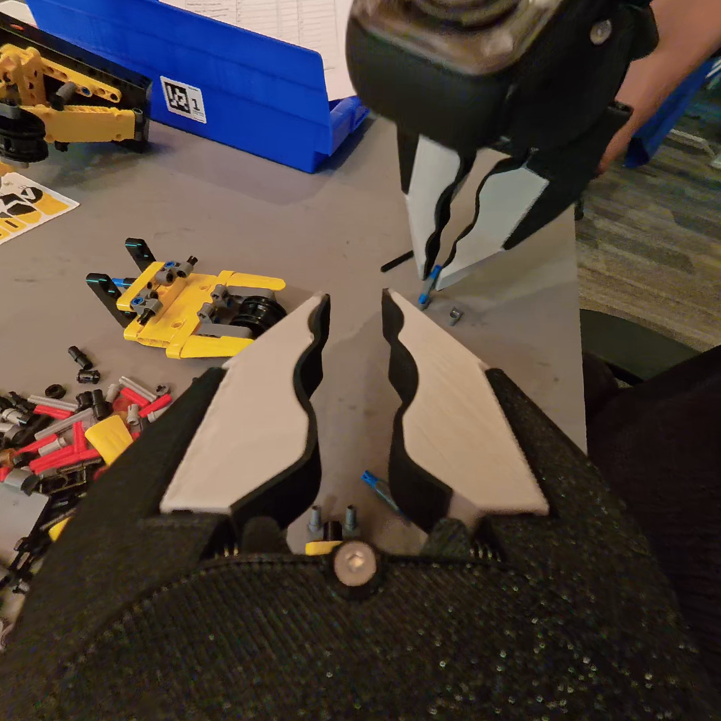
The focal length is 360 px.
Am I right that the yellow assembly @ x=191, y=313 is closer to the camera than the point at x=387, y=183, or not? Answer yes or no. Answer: Yes
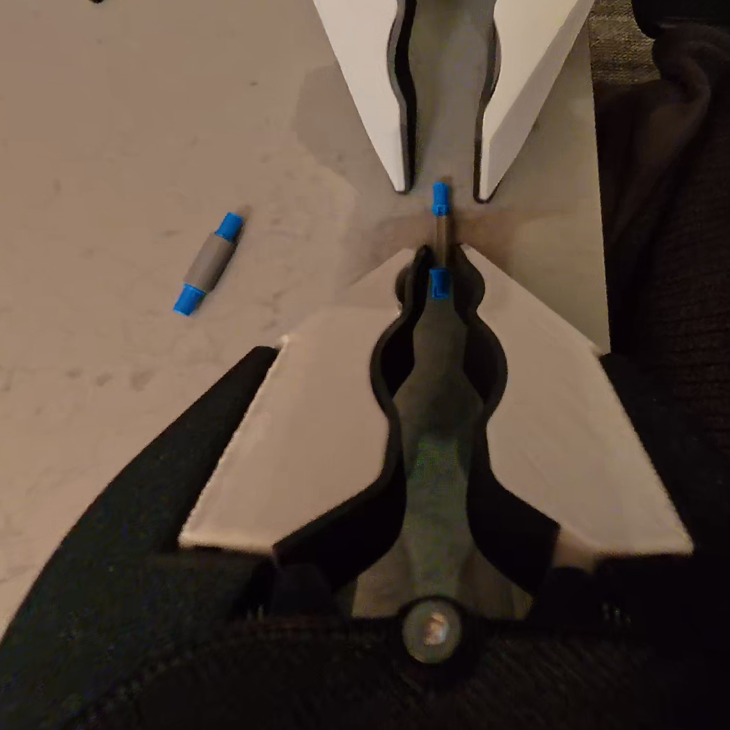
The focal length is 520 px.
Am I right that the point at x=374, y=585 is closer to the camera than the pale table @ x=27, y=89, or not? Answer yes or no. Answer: Yes
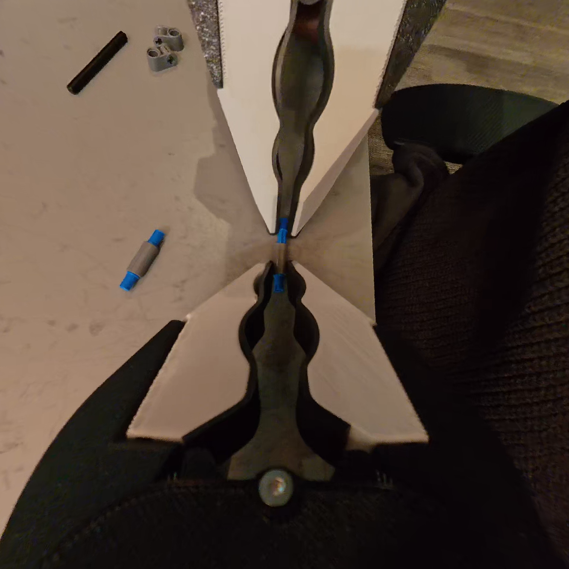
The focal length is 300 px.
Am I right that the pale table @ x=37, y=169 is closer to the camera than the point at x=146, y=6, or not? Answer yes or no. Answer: Yes
